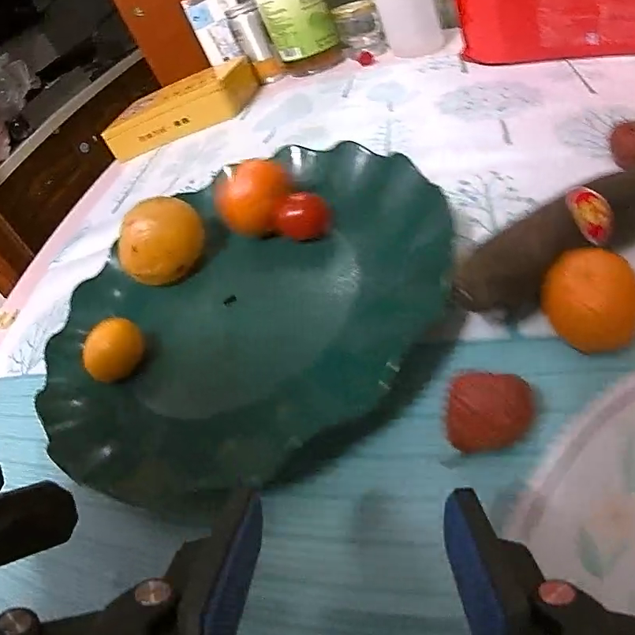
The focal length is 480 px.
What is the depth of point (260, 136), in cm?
40.1
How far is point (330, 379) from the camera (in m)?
0.191
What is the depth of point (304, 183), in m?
0.290
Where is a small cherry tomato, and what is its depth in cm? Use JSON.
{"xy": [304, 217], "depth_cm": 24.9}
